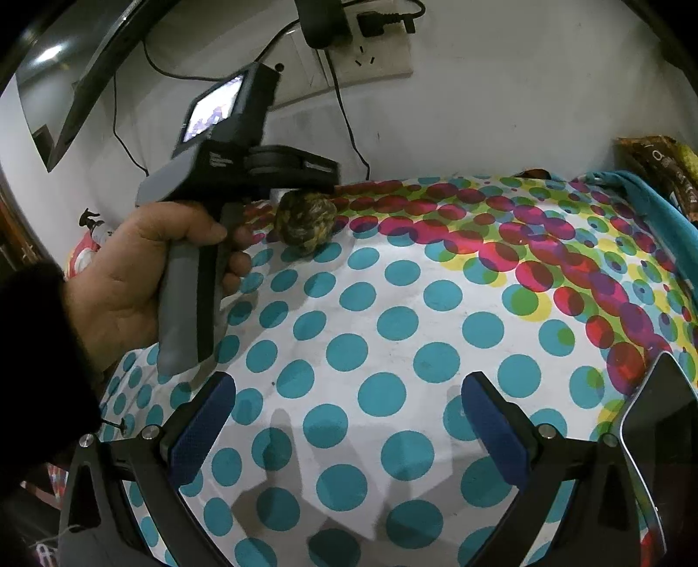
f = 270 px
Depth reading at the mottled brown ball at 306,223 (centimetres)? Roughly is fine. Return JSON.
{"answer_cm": 20}
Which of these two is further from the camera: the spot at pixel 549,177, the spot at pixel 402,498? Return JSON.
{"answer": "spot at pixel 549,177"}
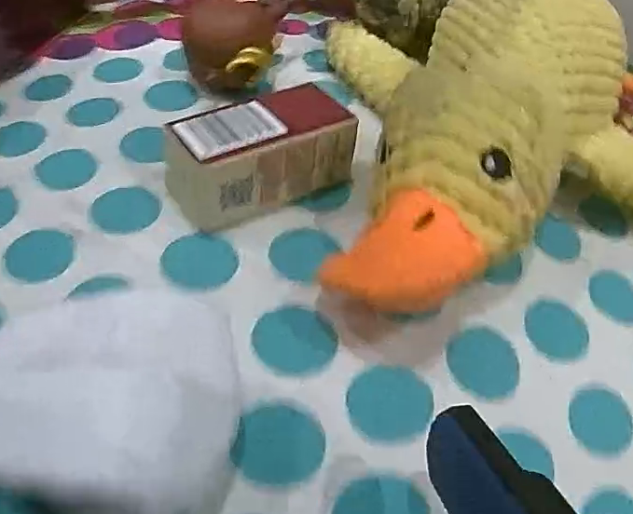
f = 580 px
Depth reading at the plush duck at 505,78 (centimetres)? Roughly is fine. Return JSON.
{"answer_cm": 16}
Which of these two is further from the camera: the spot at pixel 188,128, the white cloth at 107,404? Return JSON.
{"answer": "spot at pixel 188,128"}
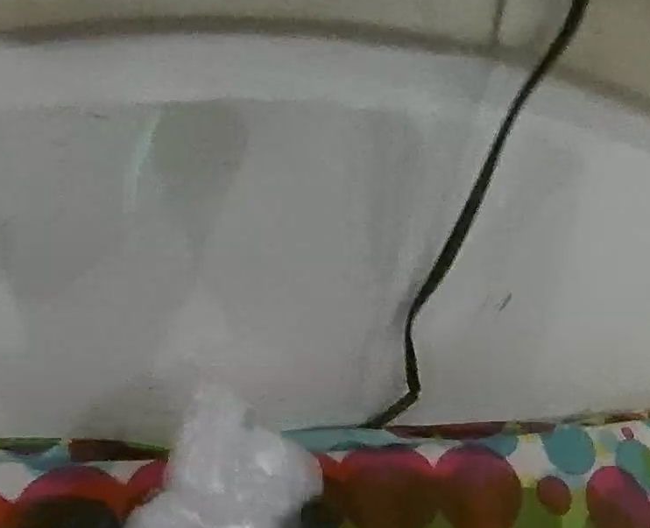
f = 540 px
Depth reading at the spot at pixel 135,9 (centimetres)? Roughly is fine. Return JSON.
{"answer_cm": 7}
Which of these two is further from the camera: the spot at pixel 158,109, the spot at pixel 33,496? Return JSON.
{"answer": "spot at pixel 33,496"}
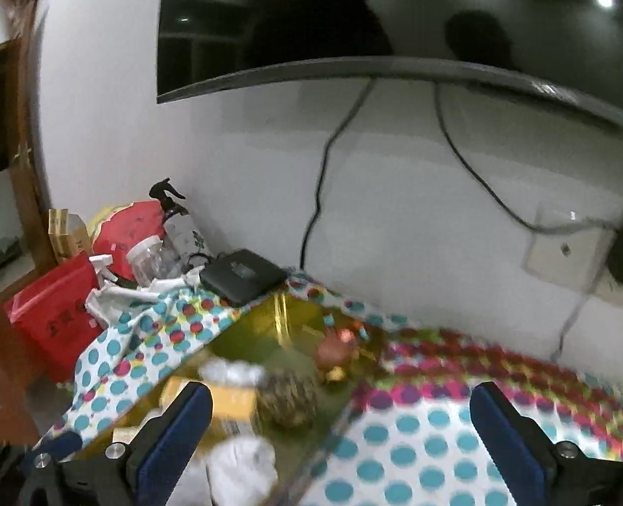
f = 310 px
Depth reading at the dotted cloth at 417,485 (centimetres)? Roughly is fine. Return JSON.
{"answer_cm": 20}
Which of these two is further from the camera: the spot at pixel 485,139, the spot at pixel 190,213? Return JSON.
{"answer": "spot at pixel 190,213"}
